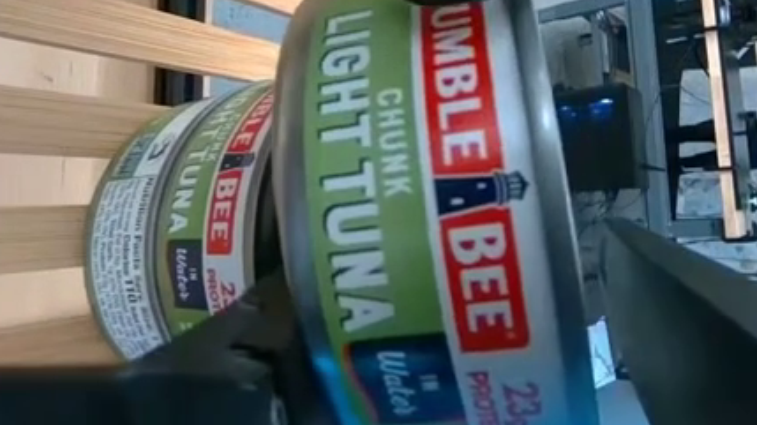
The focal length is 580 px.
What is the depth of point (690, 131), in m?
2.865
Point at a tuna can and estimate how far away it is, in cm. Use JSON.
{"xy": [419, 178], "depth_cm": 7.6}
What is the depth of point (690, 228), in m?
2.819
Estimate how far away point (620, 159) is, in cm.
274.1
